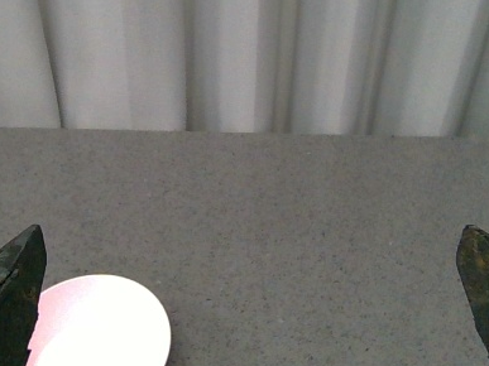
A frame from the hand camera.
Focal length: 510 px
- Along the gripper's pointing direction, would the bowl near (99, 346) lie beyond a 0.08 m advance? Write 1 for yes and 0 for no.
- 1
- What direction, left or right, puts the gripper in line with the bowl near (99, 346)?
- Left
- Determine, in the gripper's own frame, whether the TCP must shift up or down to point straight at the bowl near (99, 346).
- Down
